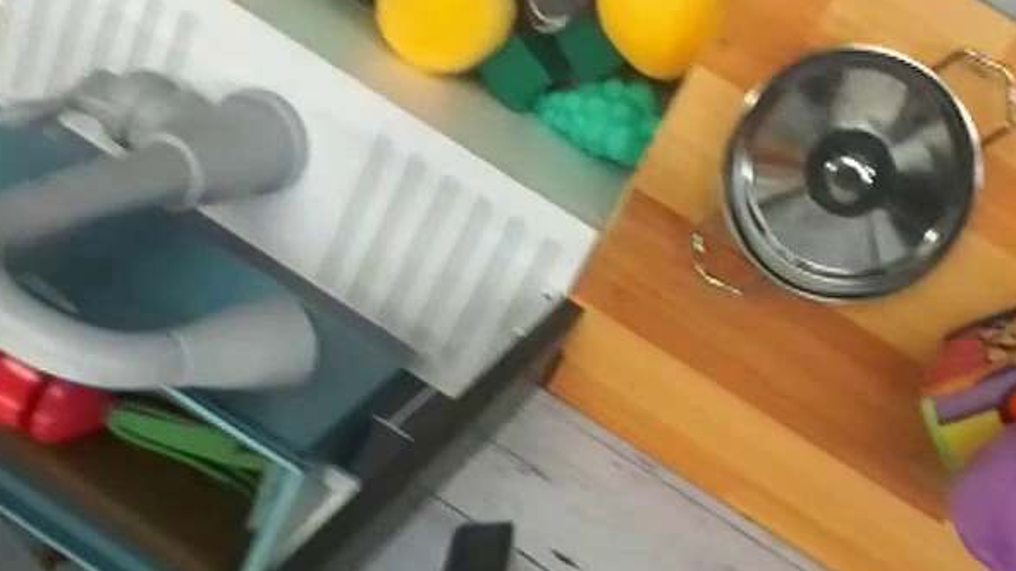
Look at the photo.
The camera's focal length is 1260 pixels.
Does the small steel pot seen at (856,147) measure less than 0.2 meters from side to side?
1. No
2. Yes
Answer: 2
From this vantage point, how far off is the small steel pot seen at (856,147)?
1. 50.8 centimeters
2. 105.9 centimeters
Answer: 1
